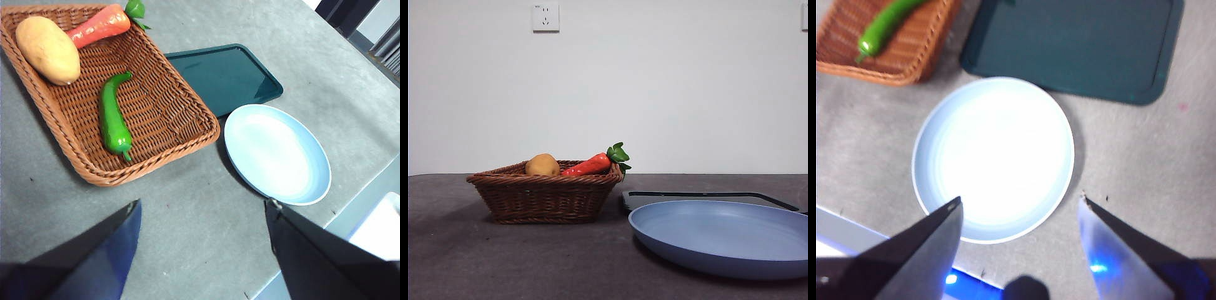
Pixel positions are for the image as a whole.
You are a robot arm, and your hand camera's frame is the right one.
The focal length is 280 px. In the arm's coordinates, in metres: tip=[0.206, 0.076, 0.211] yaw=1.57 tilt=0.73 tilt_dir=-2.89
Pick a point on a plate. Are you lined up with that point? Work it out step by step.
Plate: at (994, 157)
Where the gripper would land if lowered vertically: (1060, 235)
Offset right in the image ~ -0.079 m
Offset up in the image ~ 0.094 m
Image right, in the arm's axes = (cos(yaw), sin(yaw)) = (cos(1.57), sin(1.57)) = (0.001, 1.000)
Image up, in the arm's axes = (-sin(yaw), cos(yaw)) = (-1.000, 0.001)
Move = offset right * image right + offset up * image up = -0.079 * (0.001, 1.000) + 0.094 * (-1.000, 0.001) = (-0.094, -0.079) m
Goal = tip + move = (0.206, 0.076) + (-0.094, -0.079) = (0.112, -0.003) m
Length of the move = sqrt((-0.094)**2 + (-0.079)**2) = 0.123 m
Lined up (within 0.02 m)? 0.123 >= 0.02, so no
